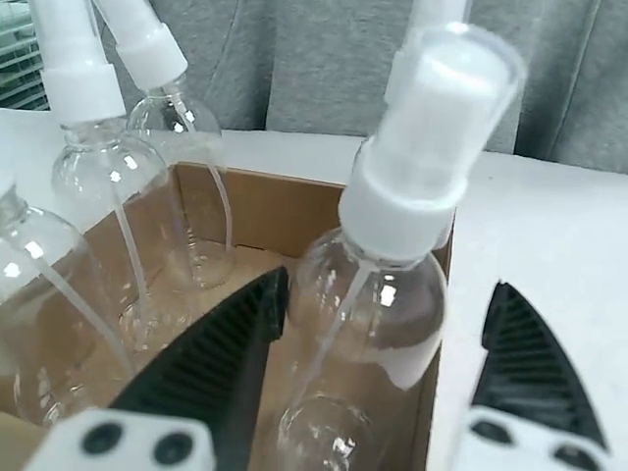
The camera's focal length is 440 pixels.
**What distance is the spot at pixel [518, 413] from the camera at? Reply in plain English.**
Along the camera's viewing axis, the spot at pixel [518, 413] is 0.079 meters out.

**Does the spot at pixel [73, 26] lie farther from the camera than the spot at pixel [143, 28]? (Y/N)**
N

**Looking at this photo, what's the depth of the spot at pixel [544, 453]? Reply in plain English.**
Measured from the camera, the spot at pixel [544, 453] is 0.070 meters away.

